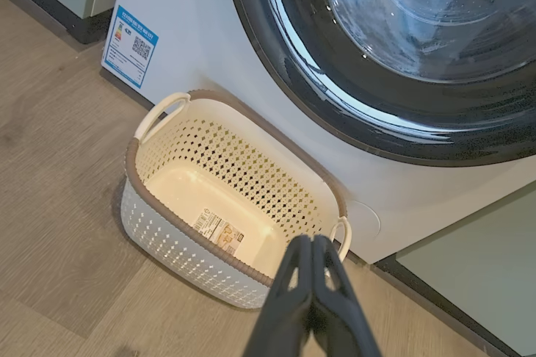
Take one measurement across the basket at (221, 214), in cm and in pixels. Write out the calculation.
Real span ≈ 24.7 cm
Endpoints: (176, 272), (284, 137)
Span in pixels = √((284 − 176)² + (272 − 137)²) = 173 px
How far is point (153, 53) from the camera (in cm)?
52.9
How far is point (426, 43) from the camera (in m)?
0.416
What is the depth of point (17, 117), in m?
0.492
